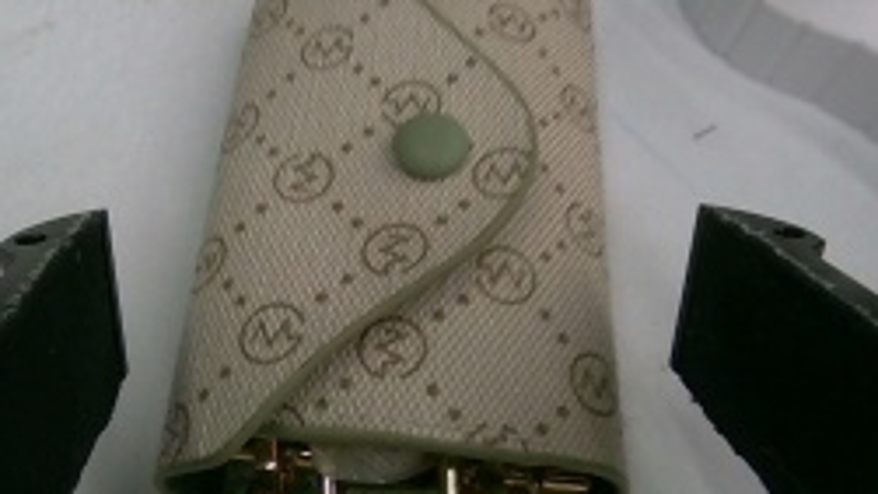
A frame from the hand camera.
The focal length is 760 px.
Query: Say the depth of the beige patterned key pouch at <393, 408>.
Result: 91 mm
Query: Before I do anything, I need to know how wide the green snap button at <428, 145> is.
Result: 10 mm
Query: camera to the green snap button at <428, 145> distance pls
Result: 101 mm
